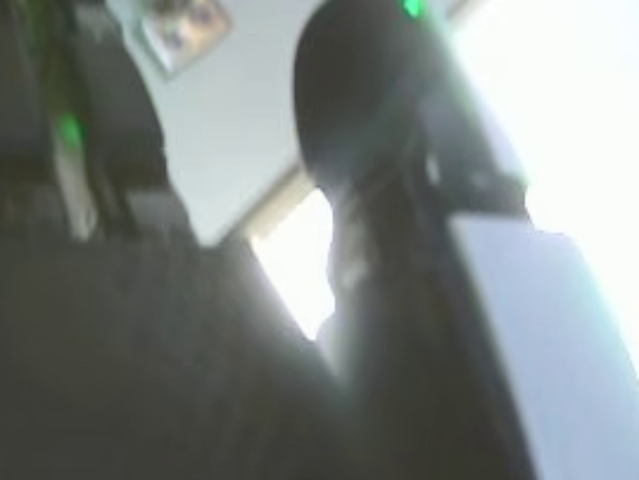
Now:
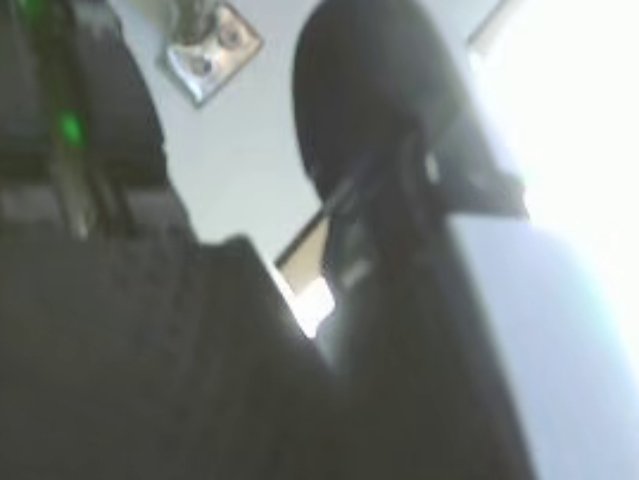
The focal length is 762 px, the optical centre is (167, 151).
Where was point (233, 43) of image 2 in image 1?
[205, 24]
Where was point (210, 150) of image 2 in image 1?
[176, 122]
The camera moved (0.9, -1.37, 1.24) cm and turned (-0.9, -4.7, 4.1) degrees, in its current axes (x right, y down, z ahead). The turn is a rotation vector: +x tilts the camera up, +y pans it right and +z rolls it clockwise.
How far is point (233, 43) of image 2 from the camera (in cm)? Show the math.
Same point in image 1: (205, 24)
Lens distortion: small
With the camera's turn undone = (205, 24) rotated by (0.9, 4.7, -4.1) degrees = (258, 6)
Shift in y = 6 − 43 = -37 px
Pixels from centre = 6 − 151 = -145 px
Depth = (focal length × move down − pixels from centre × move ahead) ÷ shift = (762 × (-1.37) − (-145) × 1.24) ÷ (-37) = (-1043.94 − (-179.8)) ÷ (-37) = -864.14 ÷ (-37) = 23.4 cm
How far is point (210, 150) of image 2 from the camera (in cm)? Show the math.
Same point in image 1: (176, 122)
Lens distortion: small
With the camera's turn undone = (176, 122) rotated by (0.9, 4.7, -4.1) degrees = (236, 107)
Shift in y = 107 − 150 = -43 px
Pixels from centre = 107 − 151 = -44 px
Depth = (focal length × move down − pixels from centre × move ahead) ÷ shift = (762 × (-1.37) − (-44) × 1.24) ÷ (-43) = (-1043.94 − (-54.56)) ÷ (-43) = -989.38 ÷ (-43) = 23.0 cm
